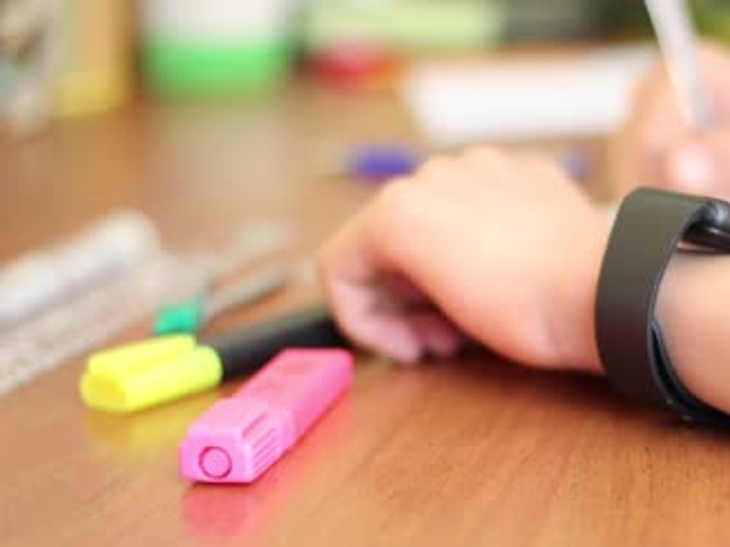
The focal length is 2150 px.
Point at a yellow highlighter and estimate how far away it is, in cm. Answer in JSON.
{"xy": [197, 360], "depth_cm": 69.0}
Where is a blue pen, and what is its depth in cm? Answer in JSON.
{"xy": [414, 157], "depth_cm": 104.2}
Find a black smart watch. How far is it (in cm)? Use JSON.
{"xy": [644, 273], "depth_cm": 64.0}
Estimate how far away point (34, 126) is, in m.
1.16
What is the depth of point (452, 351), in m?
0.73
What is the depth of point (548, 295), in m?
0.68
